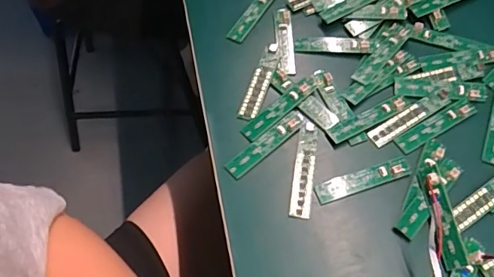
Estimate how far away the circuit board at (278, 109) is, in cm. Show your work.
Endpoints: (244, 136), (313, 79)
Real size ≈ 8.3 cm
Size in the image = √((313 - 244)² + (136 - 79)²) = 89 px
Focal length ≈ 470 px
Depth = focal length × real size / size in the image = 470 × 8.3 / 89 = 43.8 cm
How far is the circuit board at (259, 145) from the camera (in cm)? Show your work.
Endpoints: (229, 173), (302, 114)
Real size ≈ 8.2 cm
Size in the image = √((302 - 229)² + (173 - 114)²) = 94 px
Depth = focal length × real size / size in the image = 470 × 8.2 / 94 = 41.0 cm
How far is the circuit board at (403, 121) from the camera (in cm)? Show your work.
Endpoints: (371, 141), (448, 93)
Real size ≈ 8.3 cm
Size in the image = √((448 - 371)² + (141 - 93)²) = 91 px
Depth = focal length × real size / size in the image = 470 × 8.3 / 91 = 42.9 cm
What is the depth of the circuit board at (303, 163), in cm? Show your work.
Endpoints: (309, 121), (298, 217)
Real size ≈ 8.4 cm
Size in the image = √((309 - 298)² + (217 - 121)²) = 97 px
Depth = focal length × real size / size in the image = 470 × 8.4 / 97 = 40.7 cm
